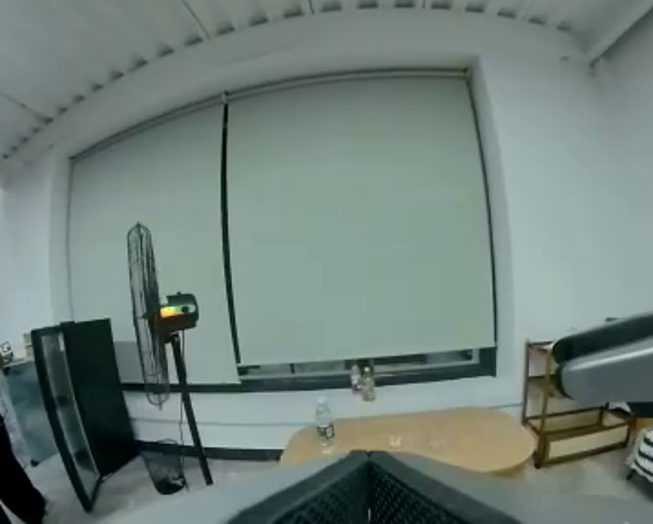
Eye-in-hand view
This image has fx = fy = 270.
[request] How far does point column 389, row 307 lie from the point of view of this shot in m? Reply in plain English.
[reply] I'd say 1.67 m.
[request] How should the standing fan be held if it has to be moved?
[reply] By its pole, switched off first
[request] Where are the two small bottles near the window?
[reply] They are on the windowsill, below the larger blind.
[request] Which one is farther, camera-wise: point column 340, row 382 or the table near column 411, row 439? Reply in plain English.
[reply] That would be point column 340, row 382.
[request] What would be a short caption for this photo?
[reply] White room with covered windows
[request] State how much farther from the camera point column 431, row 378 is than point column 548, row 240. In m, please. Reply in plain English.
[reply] 0.33 m.
